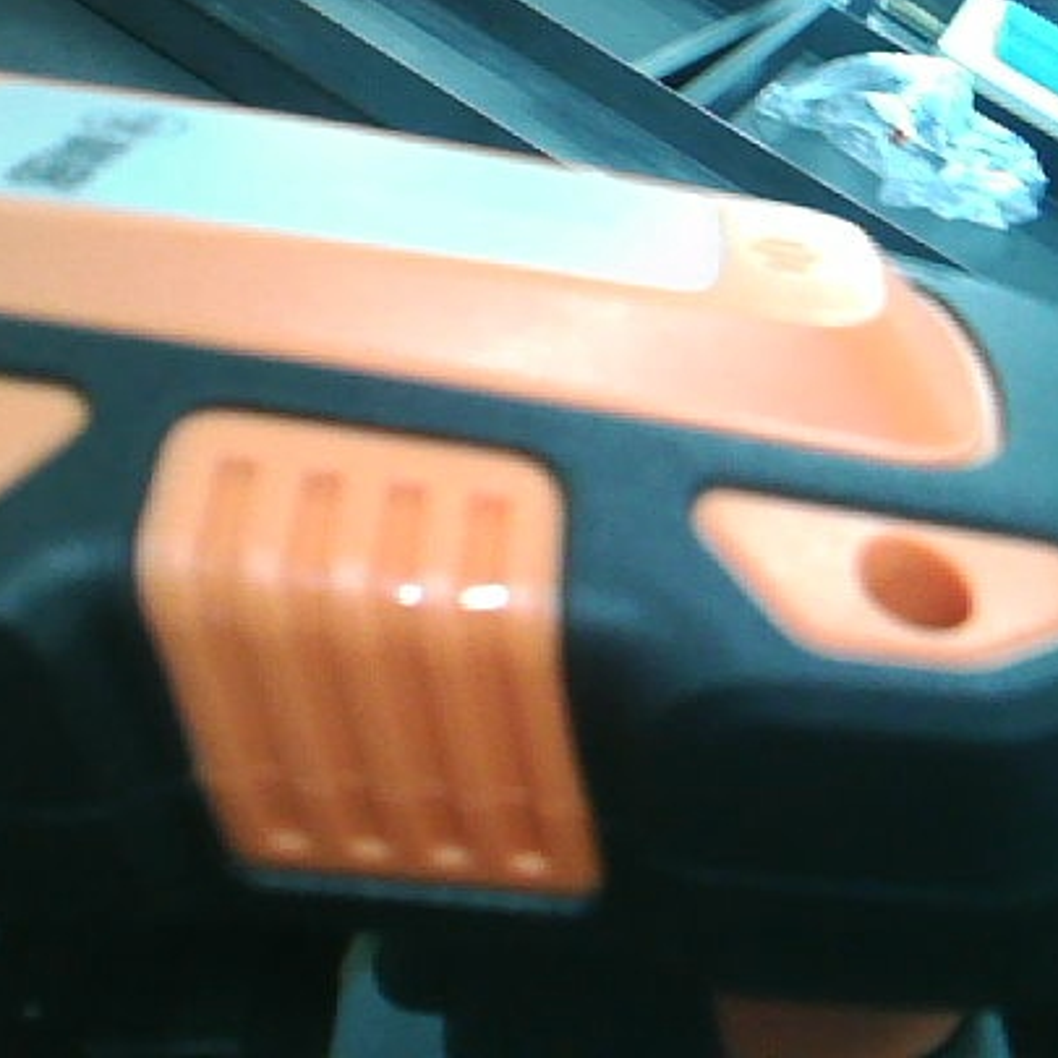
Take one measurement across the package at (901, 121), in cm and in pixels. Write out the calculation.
True size ≈ 28.9 cm
Edges: (824, 65), (1031, 216)
Apparent size = √((1031 - 824)² + (216 - 65)²) = 256 px
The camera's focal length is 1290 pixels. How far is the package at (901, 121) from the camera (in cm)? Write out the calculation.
Distance = focal length × true size / apparent size = 1290 × 28.9 / 256 = 145.6 cm
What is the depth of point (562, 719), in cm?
6.0
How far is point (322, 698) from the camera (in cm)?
6.1
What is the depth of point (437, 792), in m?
0.06
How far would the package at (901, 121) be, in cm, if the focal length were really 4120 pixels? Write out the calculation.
Distance = focal length × true size / apparent size = 4120 × 28.9 / 256 = 465.1 cm
